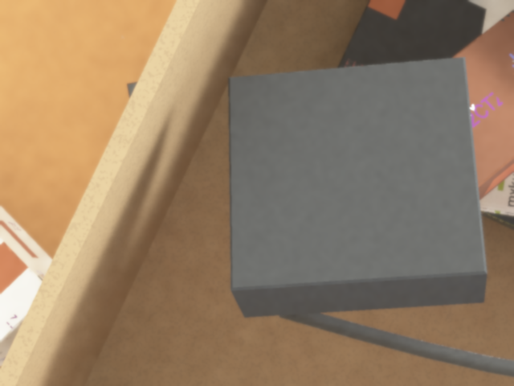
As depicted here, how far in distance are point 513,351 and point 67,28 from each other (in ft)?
0.888

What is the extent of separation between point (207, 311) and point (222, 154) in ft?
0.252

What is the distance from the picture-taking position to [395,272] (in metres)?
0.379

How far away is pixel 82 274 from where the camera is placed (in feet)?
1.303

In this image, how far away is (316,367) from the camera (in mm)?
581

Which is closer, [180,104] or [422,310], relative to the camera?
[180,104]

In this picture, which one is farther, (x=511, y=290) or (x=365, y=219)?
(x=511, y=290)

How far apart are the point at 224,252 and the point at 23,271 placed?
11.4 centimetres

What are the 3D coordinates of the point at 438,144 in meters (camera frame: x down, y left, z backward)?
(-0.016, -0.060, -0.394)

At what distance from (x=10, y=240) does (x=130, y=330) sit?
3.46 inches

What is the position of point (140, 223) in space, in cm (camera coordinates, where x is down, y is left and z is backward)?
(1.3, 4.8, -49.7)

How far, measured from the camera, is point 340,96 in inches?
16.00

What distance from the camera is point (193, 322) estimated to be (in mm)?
582

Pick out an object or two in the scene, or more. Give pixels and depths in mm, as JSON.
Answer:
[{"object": "box", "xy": [354, 190], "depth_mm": 392}]

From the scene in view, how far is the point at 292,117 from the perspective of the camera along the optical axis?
406 millimetres

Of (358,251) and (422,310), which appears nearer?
(358,251)

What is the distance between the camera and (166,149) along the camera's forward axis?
46.7 cm

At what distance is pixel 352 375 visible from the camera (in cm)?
58.1
